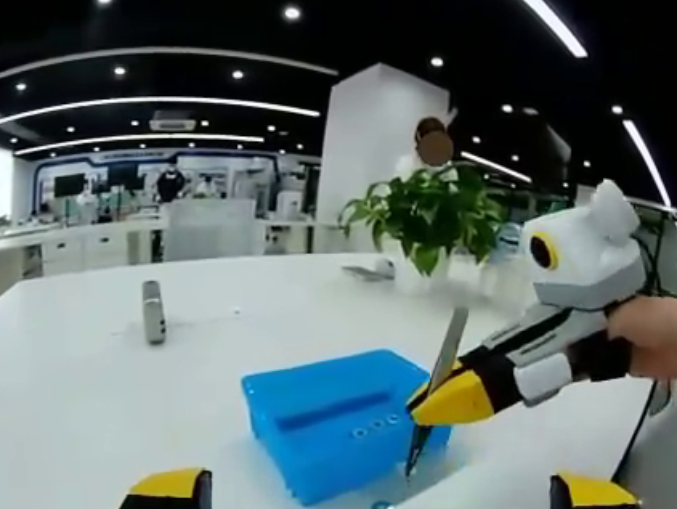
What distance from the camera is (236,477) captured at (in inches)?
8.49

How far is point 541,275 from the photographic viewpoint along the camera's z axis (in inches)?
7.98

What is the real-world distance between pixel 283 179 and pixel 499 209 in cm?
462.3

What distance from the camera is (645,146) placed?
2682 millimetres

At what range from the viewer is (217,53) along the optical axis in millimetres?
3125

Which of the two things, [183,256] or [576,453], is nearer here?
[576,453]

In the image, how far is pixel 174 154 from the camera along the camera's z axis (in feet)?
15.626

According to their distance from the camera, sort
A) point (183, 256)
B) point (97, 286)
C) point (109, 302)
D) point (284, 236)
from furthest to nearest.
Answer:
point (284, 236), point (183, 256), point (97, 286), point (109, 302)

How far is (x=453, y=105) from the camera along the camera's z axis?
3.545 m

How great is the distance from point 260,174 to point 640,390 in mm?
5227

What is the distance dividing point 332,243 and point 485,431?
313.7cm

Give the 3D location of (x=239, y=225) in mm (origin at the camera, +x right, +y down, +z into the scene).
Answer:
(-514, -161, 1714)

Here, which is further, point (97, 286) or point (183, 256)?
point (183, 256)

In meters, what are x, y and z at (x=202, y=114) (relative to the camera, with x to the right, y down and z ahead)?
(-2.163, -2.253, 4.734)

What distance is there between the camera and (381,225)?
32.06 inches

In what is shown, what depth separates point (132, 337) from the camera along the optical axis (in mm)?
452

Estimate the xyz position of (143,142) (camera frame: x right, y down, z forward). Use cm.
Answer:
(-316.0, -192.0, 461.6)

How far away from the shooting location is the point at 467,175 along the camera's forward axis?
75.5 centimetres

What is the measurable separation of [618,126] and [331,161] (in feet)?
11.107

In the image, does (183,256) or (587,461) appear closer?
(587,461)

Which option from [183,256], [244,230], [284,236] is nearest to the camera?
[183,256]

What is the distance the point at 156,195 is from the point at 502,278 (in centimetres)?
517.9

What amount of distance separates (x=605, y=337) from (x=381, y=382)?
0.247m
